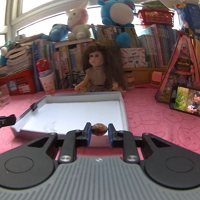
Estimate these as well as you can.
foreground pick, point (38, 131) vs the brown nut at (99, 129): The brown nut at (99, 129).
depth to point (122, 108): 30.7 cm.
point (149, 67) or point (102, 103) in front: Point (102, 103).
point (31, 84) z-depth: 57.4 cm.
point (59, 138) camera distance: 8.6 cm.
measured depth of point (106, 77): 46.6 cm.
